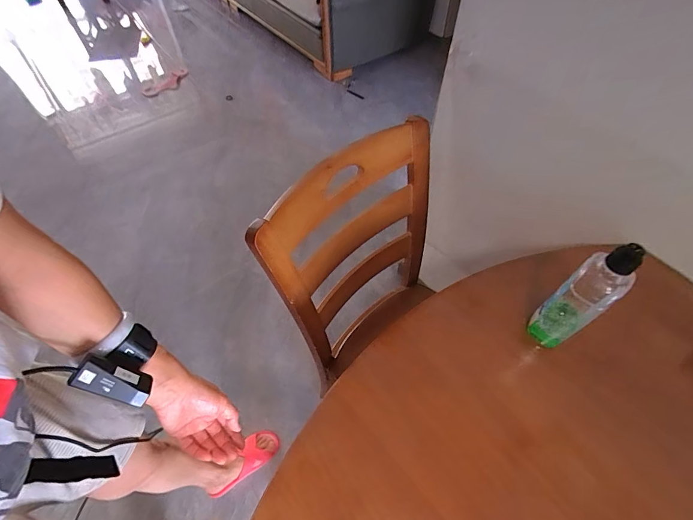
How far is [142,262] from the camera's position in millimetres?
1576

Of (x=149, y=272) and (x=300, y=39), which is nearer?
(x=149, y=272)

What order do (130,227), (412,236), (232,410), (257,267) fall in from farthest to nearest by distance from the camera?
(130,227), (257,267), (412,236), (232,410)

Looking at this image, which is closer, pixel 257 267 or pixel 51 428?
pixel 51 428

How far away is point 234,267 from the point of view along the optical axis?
1.456 m

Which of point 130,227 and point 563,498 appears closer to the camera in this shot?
point 563,498

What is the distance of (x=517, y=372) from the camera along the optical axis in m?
0.536

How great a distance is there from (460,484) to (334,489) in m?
0.158

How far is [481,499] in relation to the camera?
0.441m

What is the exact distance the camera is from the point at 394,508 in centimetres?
44.0

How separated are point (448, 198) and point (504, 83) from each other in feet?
1.400

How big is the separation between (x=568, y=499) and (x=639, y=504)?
0.280 ft

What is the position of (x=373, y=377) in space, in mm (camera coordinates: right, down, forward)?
(39, 172, 522)

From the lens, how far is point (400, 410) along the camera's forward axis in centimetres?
50.1

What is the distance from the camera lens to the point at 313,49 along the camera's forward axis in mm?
1873

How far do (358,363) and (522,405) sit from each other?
0.238 metres

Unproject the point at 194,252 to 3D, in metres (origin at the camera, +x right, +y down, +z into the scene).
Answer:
(-0.661, -0.033, 1.558)

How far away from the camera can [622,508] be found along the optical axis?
0.436 meters

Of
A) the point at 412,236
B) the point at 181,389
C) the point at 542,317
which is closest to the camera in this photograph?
the point at 181,389

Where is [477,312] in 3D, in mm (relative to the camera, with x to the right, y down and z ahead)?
(215, 86, 589)

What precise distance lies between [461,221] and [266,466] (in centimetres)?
95.5

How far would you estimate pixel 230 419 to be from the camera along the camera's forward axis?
0.484 m

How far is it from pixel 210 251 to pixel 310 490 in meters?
1.257
